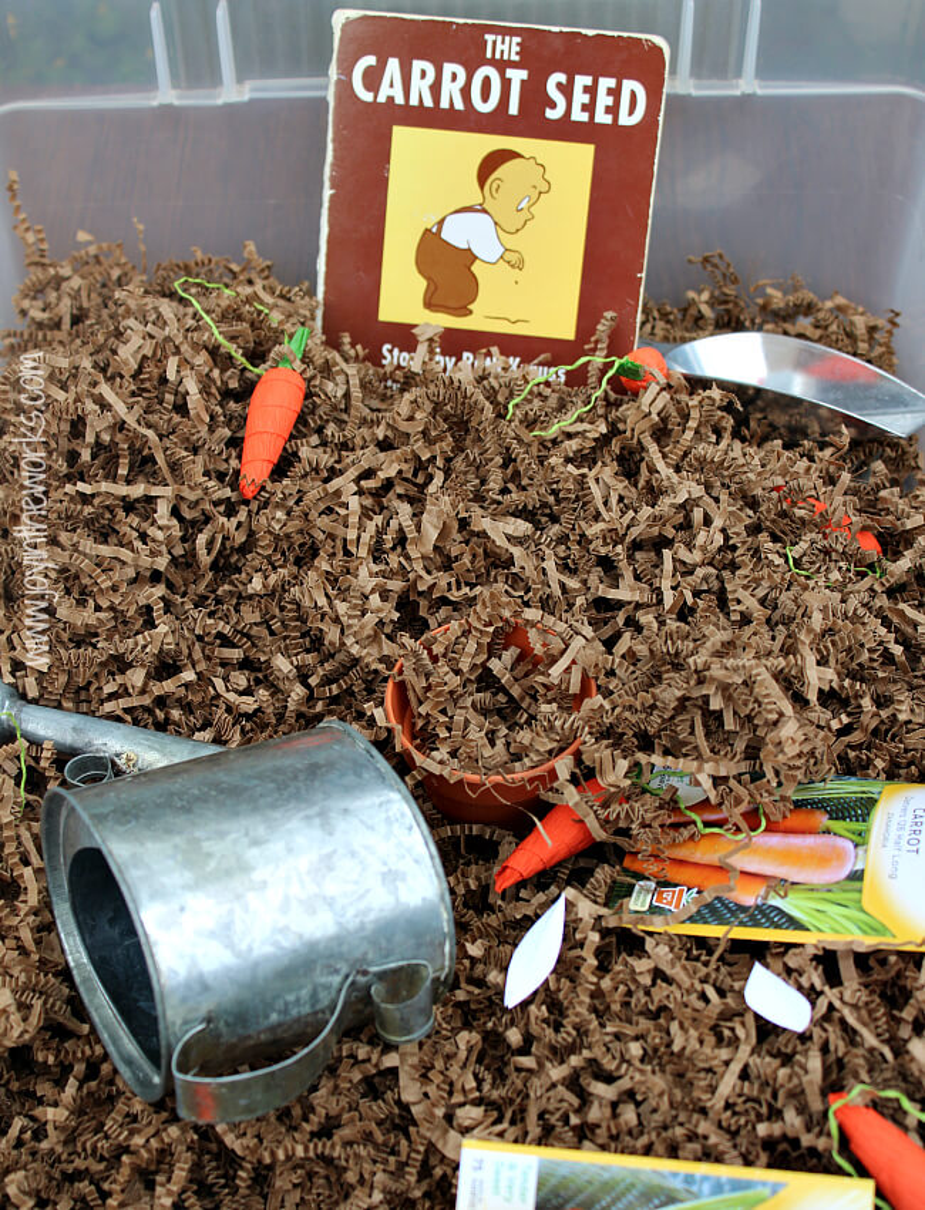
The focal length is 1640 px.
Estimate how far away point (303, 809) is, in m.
0.486
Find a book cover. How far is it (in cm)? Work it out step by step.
Pixel: (487, 185)
Opposite edges: (356, 342), (615, 34)
Size in the image = sqrt((615 - 356)^2 + (342 - 34)^2) = 402 px
True size: about 16.6 cm
Depth = focal length * true size / size in the image = 1640 * 16.6 / 402 = 67.7 cm
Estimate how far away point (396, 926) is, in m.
0.480
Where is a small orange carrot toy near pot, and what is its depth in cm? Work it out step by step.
Pixel: (265, 396)
Opposite edges: (222, 282), (265, 481)
Size in the image = sqrt((265 - 222)^2 + (481 - 282)^2) = 204 px
True size: about 7.6 cm
Depth = focal length * true size / size in the image = 1640 * 7.6 / 204 = 61.1 cm
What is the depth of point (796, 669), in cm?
53.9
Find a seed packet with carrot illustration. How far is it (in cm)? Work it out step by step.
Pixel: (638, 1182)
Opposite edges: (461, 1173), (871, 1193)
Size in the image = sqrt((871 - 461)^2 + (1193 - 1173)^2) = 410 px
True size: about 11.3 cm
Depth = focal length * true size / size in the image = 1640 * 11.3 / 410 = 45.2 cm
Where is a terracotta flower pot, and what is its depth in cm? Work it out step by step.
Pixel: (474, 786)
Opposite edges: (393, 671), (531, 820)
Size in the image = sqrt((531 - 393)^2 + (820 - 671)^2) = 203 px
True size: about 6.6 cm
Depth = focal length * true size / size in the image = 1640 * 6.6 / 203 = 53.3 cm
